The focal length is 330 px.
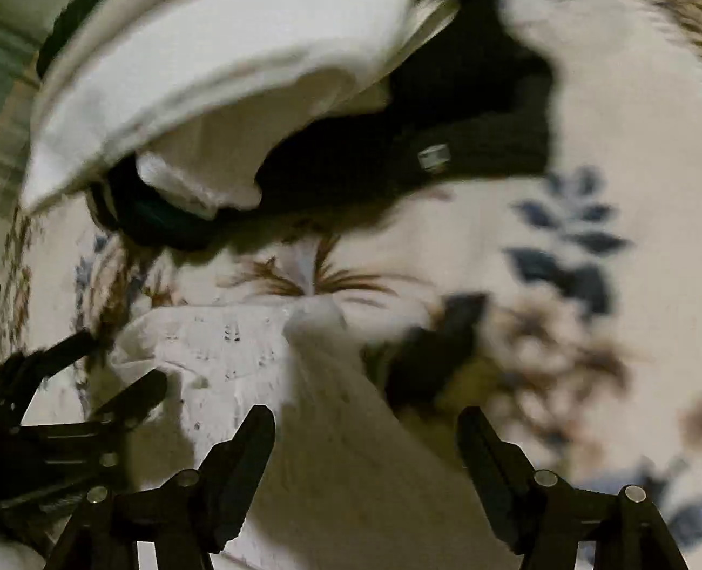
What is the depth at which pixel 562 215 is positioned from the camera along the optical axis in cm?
13.7

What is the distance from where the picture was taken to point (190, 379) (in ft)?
0.644

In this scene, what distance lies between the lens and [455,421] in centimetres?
13.6

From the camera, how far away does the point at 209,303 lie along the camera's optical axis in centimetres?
21.4

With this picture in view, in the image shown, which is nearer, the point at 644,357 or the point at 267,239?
the point at 644,357

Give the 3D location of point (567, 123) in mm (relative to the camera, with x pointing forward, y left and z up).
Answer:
(145, -122, 98)

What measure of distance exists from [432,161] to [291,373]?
0.423 ft

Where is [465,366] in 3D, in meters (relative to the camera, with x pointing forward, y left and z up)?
(0.141, -0.052, -0.036)

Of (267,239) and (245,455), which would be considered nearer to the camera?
(245,455)

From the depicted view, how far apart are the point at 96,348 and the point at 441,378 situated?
32.7 cm

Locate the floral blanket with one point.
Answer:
[636, 175]

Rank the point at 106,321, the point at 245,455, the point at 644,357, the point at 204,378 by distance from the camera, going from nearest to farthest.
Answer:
the point at 245,455, the point at 644,357, the point at 204,378, the point at 106,321

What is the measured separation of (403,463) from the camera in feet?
0.450

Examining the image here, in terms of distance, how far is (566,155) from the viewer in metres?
0.142

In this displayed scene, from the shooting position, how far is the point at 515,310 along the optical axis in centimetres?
13.8

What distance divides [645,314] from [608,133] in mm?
106

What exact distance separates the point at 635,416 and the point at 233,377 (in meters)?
0.219

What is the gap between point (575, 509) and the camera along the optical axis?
0.053 meters
